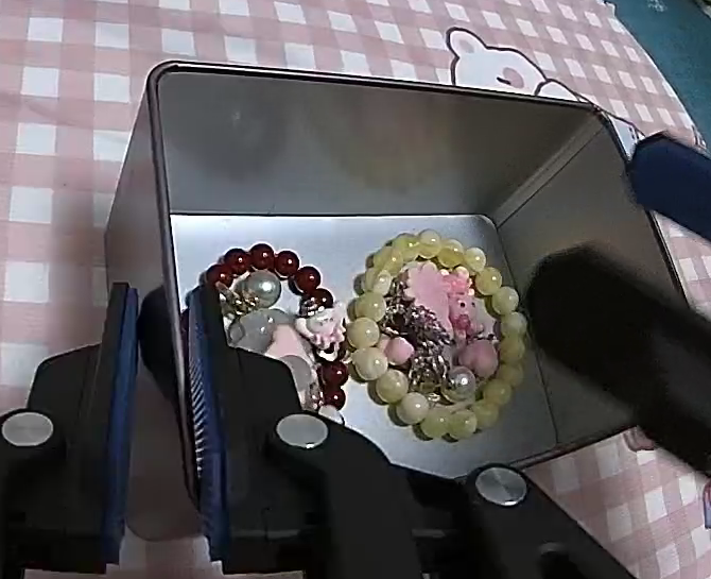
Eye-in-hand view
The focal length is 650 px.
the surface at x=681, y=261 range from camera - 0.298 meters
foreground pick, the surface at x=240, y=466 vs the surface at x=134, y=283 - The surface at x=240, y=466
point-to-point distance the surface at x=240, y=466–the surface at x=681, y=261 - 0.282 meters
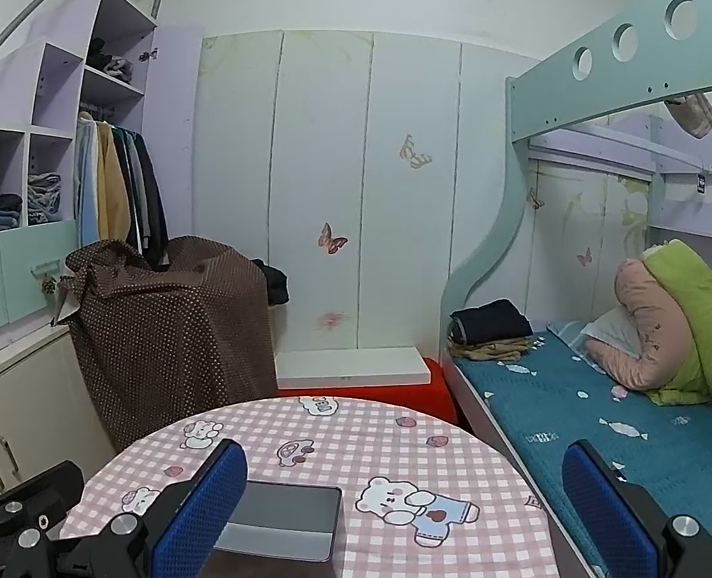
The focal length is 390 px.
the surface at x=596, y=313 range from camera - 1.746 meters
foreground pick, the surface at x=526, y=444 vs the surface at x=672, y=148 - The surface at x=526, y=444
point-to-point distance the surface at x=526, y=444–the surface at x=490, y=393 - 0.310 meters
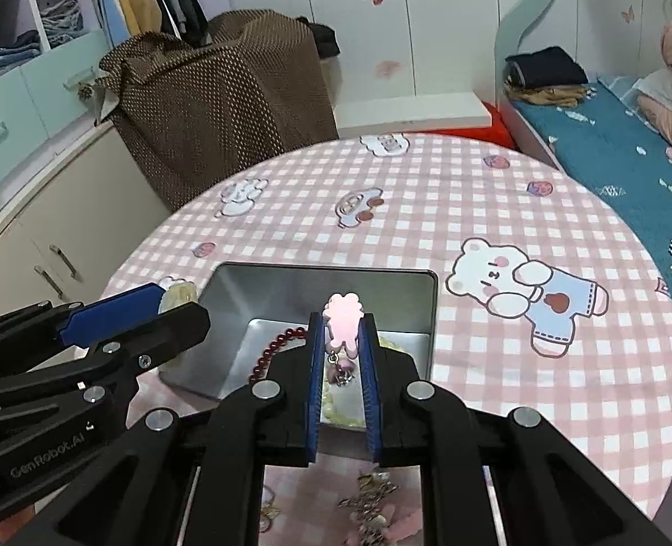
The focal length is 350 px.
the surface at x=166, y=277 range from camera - 0.336 meters
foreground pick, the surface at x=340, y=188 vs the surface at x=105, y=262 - The surface at x=340, y=188
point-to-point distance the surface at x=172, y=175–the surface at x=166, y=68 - 0.340 meters
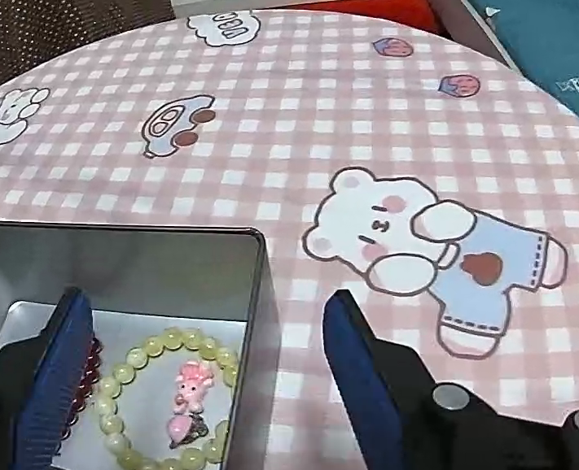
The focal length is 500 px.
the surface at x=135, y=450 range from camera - 0.185 meters
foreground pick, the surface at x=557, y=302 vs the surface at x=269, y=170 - The surface at x=557, y=302
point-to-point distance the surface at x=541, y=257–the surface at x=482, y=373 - 0.071 meters
